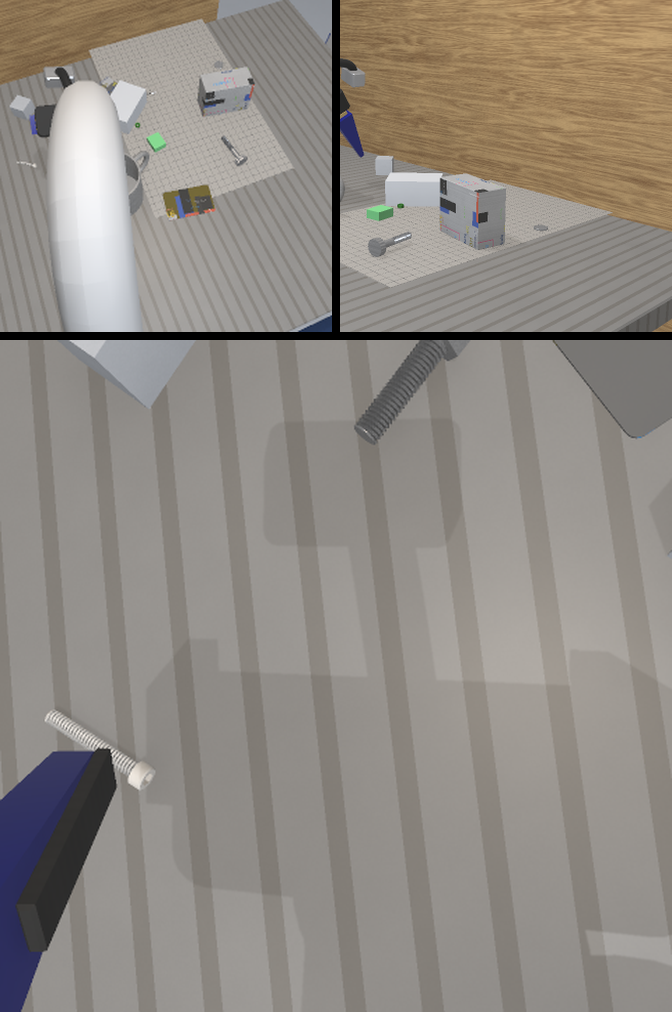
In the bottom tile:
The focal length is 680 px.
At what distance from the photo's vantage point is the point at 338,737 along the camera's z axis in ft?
0.617

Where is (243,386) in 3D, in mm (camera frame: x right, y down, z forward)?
(-27, -86, 199)

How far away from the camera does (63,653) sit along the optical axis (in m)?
0.206

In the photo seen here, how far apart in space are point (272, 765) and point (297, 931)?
0.152 feet

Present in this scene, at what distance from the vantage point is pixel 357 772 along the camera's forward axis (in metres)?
0.186

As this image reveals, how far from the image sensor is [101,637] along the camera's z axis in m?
0.204

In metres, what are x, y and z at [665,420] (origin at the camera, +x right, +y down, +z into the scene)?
(0.083, -0.064, 0.175)

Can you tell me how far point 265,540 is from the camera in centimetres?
19.5

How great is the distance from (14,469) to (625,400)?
181mm

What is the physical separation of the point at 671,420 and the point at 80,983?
22.6 centimetres

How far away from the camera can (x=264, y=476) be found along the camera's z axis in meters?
0.196

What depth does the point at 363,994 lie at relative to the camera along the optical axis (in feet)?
0.600

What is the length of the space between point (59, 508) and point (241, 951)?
0.145 metres

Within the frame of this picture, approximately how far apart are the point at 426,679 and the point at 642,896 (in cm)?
7.5

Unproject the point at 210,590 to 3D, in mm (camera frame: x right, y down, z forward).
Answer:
(-37, -25, 198)

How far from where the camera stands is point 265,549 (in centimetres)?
19.5

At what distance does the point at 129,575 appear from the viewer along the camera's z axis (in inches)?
8.00
